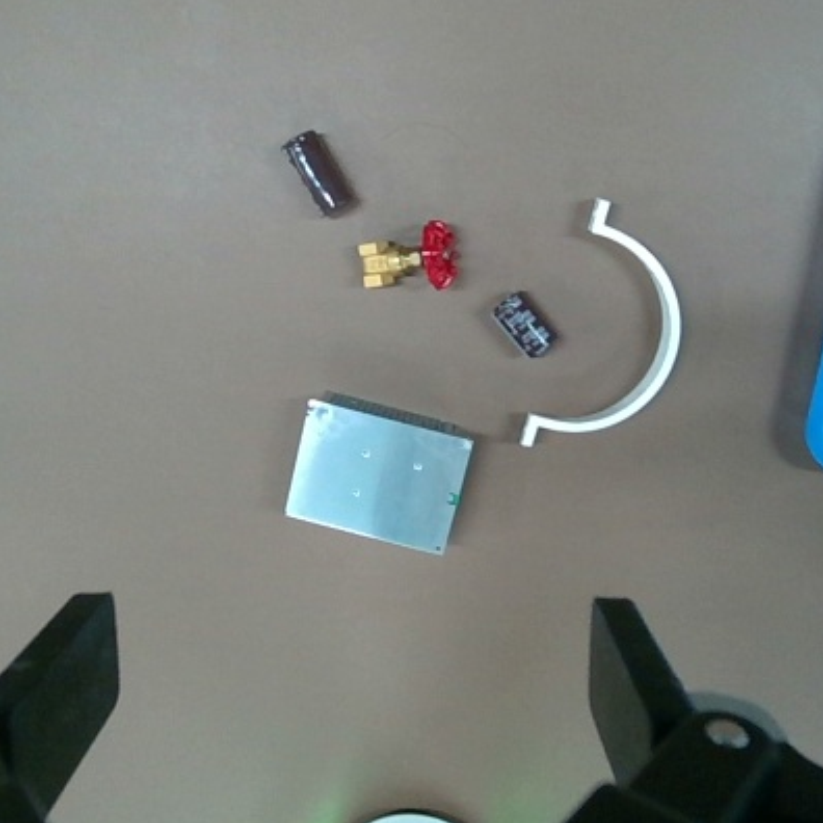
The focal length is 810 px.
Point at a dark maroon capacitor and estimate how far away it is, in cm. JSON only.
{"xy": [306, 150], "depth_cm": 60.2}
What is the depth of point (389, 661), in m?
0.689
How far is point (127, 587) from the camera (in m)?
0.696
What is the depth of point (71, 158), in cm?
64.2
